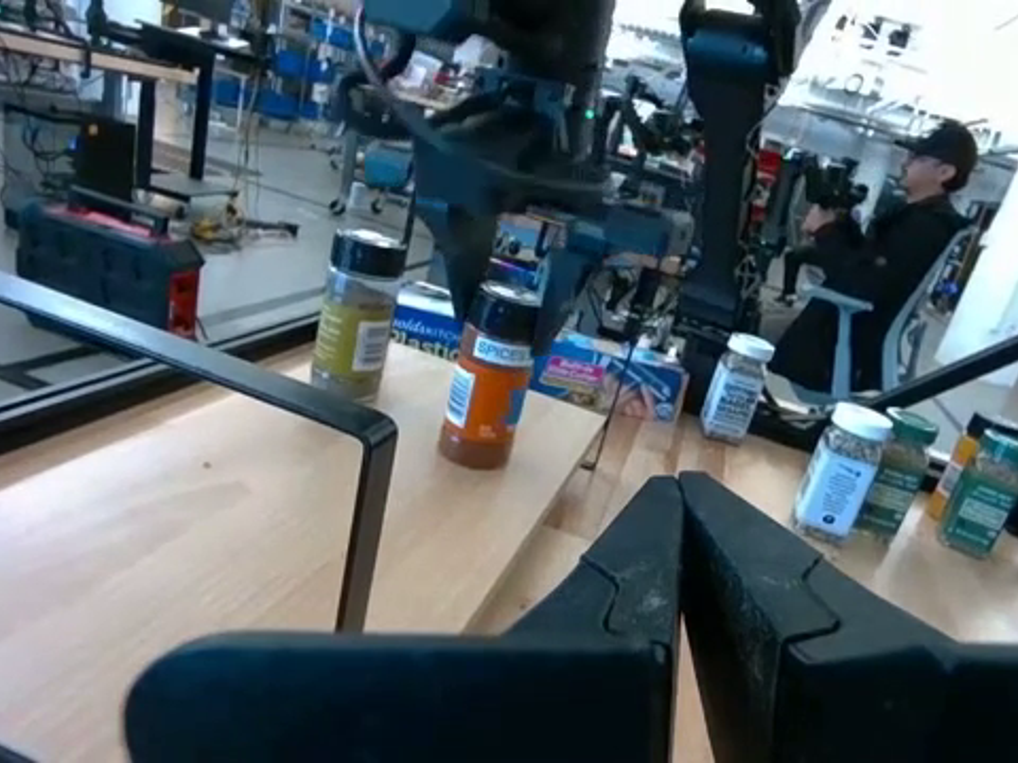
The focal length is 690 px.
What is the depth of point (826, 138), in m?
3.944
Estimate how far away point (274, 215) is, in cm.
368.8
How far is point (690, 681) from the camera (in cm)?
36.1
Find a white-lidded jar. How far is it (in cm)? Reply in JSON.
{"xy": [845, 463], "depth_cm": 53.6}
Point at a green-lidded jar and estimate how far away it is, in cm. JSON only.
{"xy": [980, 501], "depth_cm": 61.1}
